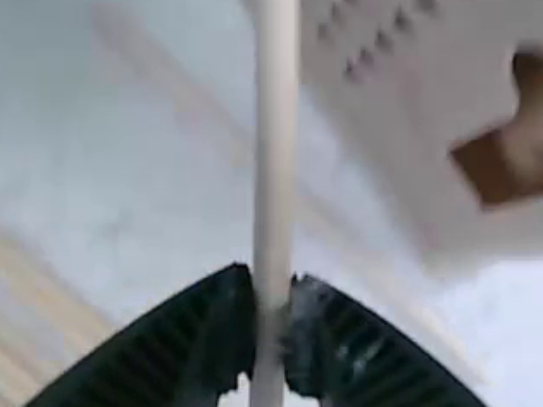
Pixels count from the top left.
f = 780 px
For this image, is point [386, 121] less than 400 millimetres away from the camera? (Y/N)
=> Y
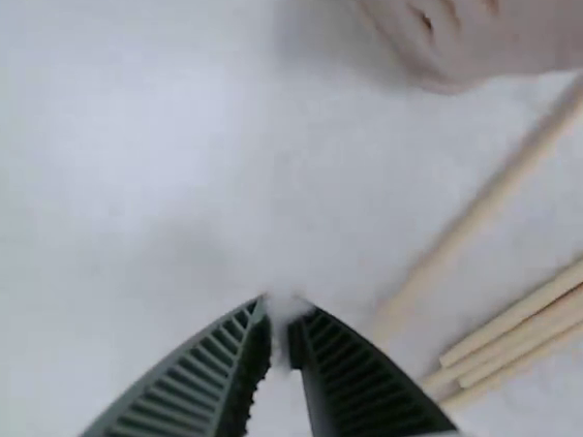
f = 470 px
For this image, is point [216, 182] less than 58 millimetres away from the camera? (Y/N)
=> N
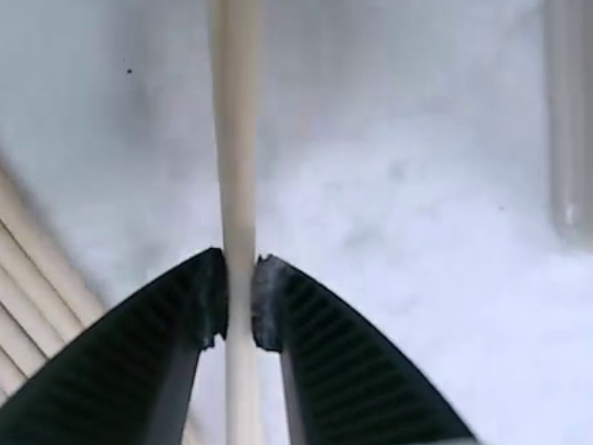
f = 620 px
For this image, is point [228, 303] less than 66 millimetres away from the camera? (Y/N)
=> N
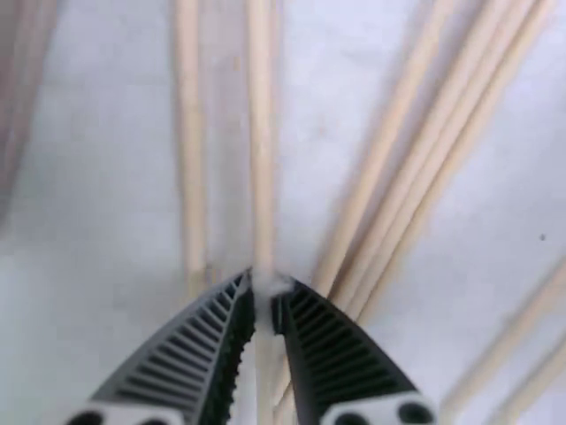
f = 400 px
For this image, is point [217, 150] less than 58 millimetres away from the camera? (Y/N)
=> N
